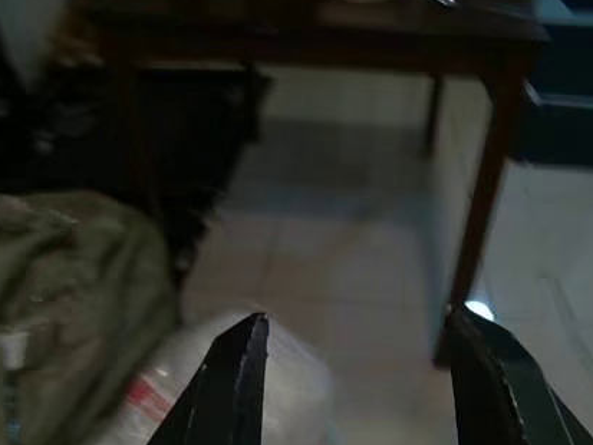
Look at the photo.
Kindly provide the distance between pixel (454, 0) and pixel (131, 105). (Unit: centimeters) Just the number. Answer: 52.6
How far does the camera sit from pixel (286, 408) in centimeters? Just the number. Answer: 77.5
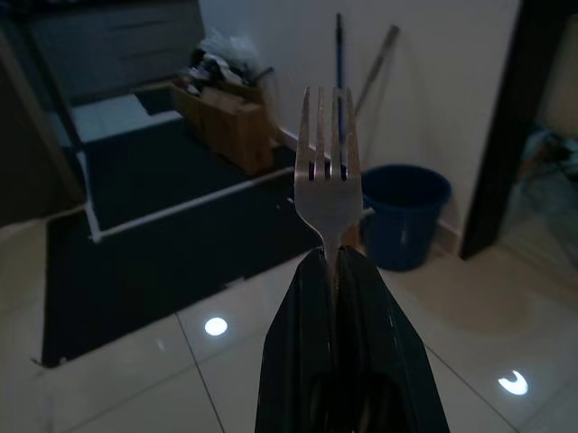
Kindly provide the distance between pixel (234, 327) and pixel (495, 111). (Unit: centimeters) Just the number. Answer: 87.9
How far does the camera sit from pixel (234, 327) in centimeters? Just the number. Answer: 102.4
